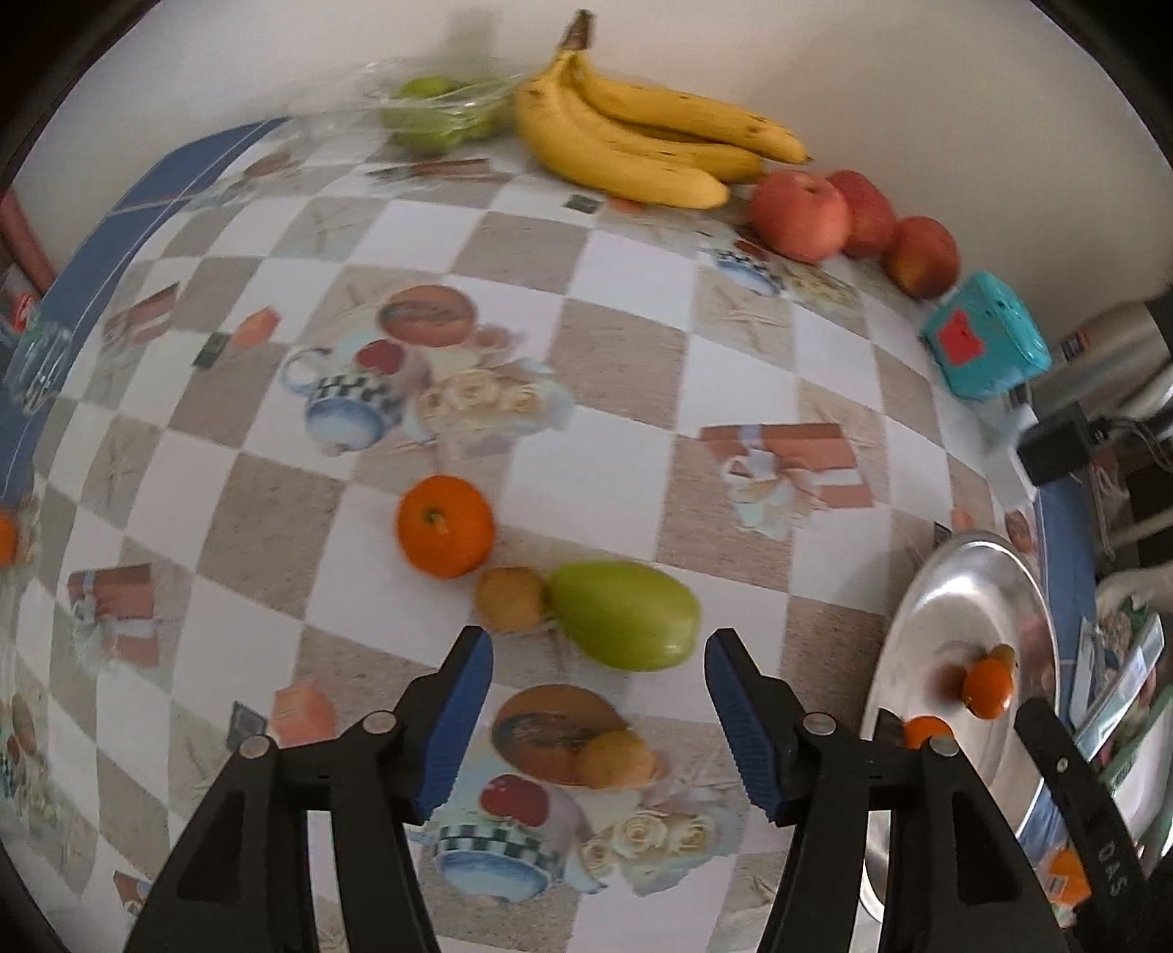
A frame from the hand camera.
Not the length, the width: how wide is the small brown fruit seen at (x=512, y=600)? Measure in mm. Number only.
25
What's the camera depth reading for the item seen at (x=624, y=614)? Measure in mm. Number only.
142
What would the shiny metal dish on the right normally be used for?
Holding or serving food
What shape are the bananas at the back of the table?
They are long and gently curved.
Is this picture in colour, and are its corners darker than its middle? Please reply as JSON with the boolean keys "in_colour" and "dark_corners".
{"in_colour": true, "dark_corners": true}
